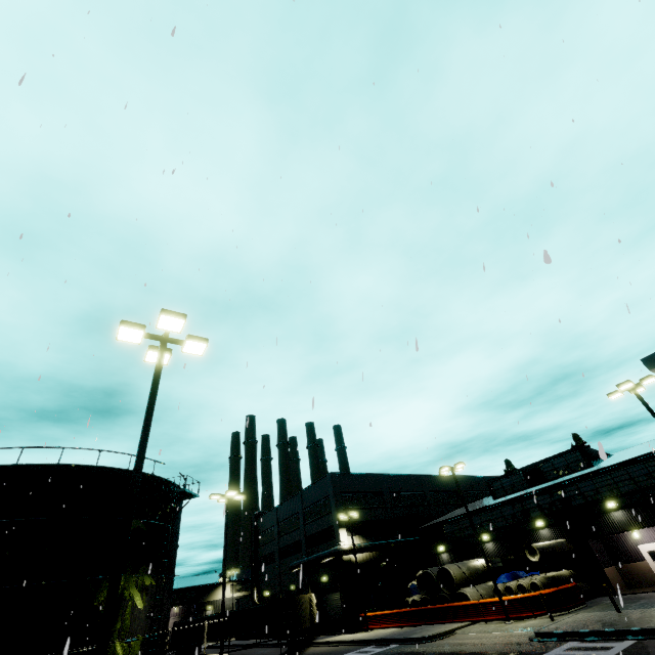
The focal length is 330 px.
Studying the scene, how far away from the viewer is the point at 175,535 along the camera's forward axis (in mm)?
26219

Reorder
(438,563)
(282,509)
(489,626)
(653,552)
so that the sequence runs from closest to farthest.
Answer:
(489,626) < (653,552) < (438,563) < (282,509)

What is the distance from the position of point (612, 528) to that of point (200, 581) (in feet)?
244

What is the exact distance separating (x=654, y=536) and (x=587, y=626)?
49.4 ft

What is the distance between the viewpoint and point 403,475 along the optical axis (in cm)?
4781

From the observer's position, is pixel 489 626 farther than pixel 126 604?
Yes

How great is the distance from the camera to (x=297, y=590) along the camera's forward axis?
42.4m

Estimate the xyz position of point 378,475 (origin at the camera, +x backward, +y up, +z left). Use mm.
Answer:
(-45344, -20476, -7014)

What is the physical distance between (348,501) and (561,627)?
86.4ft

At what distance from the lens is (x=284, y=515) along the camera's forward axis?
48875 millimetres

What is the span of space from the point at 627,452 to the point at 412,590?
24957 millimetres

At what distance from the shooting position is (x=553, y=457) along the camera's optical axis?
1275 inches

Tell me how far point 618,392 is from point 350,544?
97.9 feet

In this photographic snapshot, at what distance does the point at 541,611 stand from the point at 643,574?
1048 cm

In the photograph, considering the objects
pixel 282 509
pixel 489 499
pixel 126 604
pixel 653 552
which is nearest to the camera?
pixel 126 604

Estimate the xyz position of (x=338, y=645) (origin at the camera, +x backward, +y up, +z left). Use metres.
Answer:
(-27.22, -26.41, -0.89)

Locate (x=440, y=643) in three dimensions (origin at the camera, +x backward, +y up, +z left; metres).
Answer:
(-20.47, -19.73, -7.07)

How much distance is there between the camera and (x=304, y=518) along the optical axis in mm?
44219

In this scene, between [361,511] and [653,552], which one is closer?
[653,552]

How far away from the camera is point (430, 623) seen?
26547mm

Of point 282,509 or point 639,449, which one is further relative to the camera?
point 282,509

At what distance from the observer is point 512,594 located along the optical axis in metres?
25.6

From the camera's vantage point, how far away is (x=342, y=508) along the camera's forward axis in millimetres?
39281
